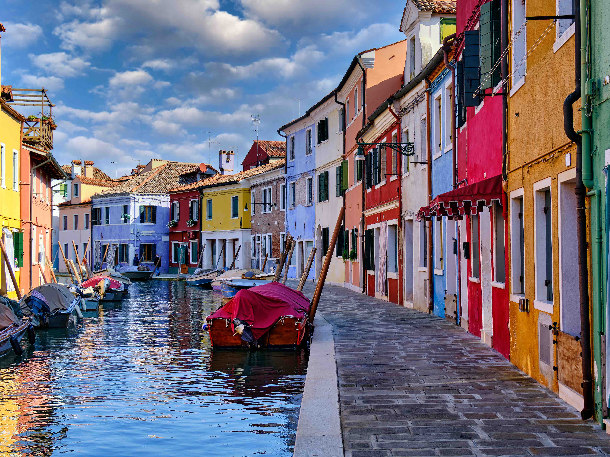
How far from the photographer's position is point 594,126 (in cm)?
612

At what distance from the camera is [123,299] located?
93.9 ft

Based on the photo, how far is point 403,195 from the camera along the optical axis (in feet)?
65.1

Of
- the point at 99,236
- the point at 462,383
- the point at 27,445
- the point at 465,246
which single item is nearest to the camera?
the point at 27,445

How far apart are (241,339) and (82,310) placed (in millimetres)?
11988

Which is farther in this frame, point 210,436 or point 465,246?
point 465,246

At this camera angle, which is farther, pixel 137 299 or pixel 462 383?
pixel 137 299

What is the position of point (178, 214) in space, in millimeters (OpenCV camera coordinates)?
(-9901, -1071, 53188)

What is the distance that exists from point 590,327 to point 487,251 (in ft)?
16.5

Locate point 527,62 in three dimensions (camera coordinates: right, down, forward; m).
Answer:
(2.78, -2.07, 8.56)

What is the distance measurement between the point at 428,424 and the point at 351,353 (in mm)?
4638

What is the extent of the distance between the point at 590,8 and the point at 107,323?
54.0ft

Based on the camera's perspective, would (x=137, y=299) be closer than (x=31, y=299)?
No

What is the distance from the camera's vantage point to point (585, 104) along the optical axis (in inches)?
243

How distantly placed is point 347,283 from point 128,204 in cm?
2977

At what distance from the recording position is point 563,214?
7.13 m

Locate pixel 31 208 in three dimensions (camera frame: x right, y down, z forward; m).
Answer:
(-11.14, -0.81, 27.62)

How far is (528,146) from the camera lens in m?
8.47

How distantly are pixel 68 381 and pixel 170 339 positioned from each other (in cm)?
510

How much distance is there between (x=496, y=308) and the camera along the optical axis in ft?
34.7

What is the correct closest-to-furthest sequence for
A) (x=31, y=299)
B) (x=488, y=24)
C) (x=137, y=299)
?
(x=488, y=24)
(x=31, y=299)
(x=137, y=299)

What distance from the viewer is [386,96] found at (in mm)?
25604

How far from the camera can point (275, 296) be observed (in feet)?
43.4
